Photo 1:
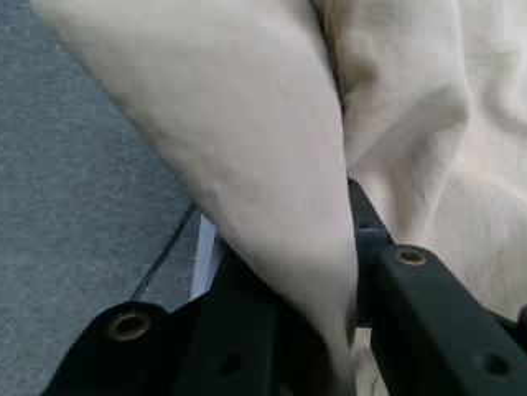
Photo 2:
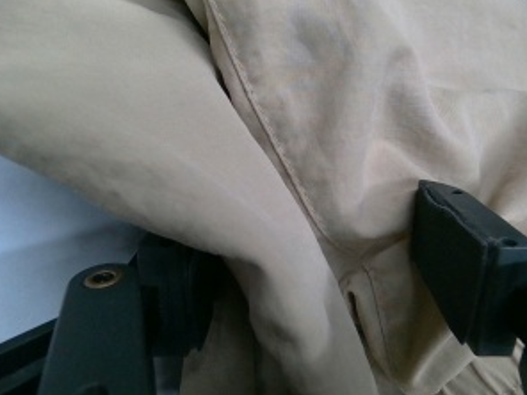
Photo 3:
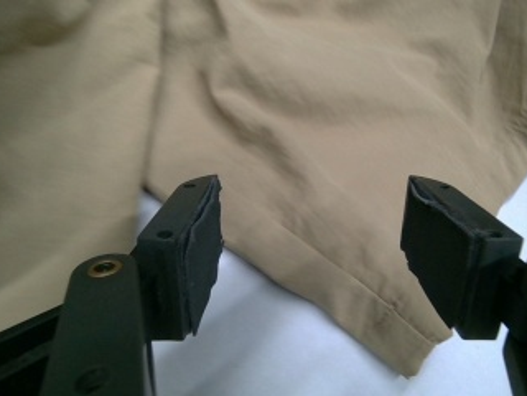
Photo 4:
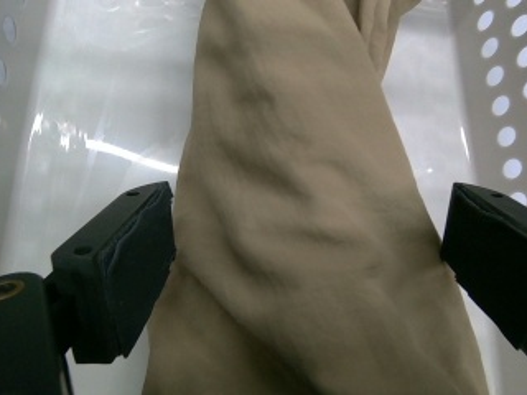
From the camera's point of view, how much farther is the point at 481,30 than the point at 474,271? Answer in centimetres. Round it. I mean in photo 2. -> My estimate is 9 centimetres.
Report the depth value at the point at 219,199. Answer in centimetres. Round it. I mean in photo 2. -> 7 centimetres.
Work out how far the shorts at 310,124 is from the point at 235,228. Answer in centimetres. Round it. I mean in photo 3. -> They're about 7 centimetres apart.
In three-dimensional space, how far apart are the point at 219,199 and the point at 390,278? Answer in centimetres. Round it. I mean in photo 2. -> Roughly 5 centimetres.
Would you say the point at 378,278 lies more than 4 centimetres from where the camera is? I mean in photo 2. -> yes
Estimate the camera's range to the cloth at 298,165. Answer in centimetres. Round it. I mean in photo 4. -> The depth is 8 centimetres.
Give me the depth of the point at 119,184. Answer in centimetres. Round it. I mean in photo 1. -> About 78 centimetres from the camera.
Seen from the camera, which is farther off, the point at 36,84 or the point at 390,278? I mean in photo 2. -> The point at 390,278 sits farther back.
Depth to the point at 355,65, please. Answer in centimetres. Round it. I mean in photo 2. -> I'd say 9 centimetres.
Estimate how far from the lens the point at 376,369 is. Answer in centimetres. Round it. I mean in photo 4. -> Depth: 7 centimetres.
